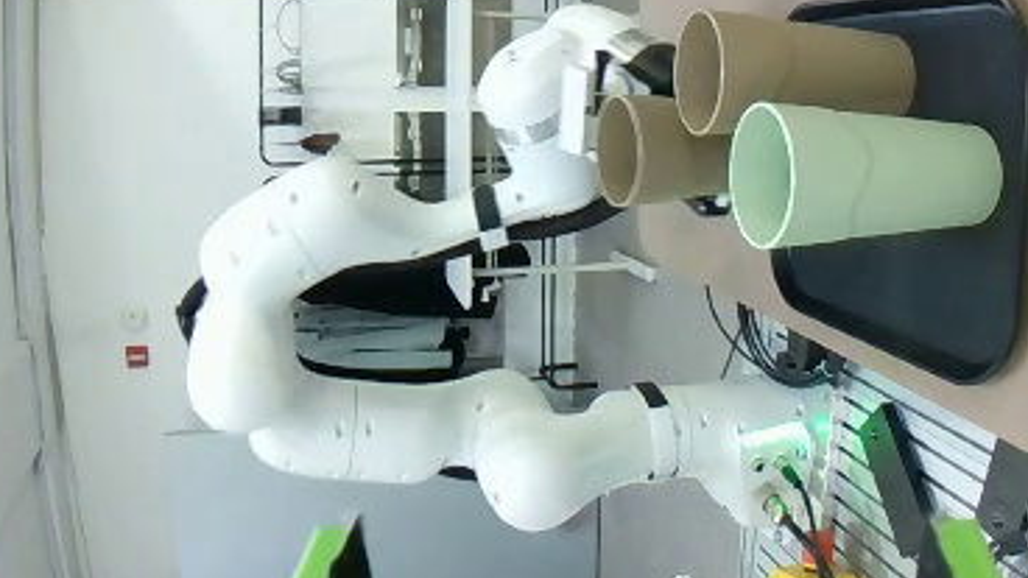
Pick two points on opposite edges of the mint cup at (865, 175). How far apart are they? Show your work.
Physical size ~ 7.2 cm
Edges: (865, 115), (865, 235)
Apparent size = 235 - 115 = 120 px
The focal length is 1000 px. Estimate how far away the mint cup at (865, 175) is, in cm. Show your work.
Depth = focal length * physical size / apparent size = 1000 * 7.2 / 120 = 60.0 cm
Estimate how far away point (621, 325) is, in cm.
399.8
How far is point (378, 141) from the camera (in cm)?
430.2
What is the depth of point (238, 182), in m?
4.28
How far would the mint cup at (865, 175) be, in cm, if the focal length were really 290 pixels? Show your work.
Depth = focal length * physical size / apparent size = 290 * 7.2 / 120 = 17.4 cm
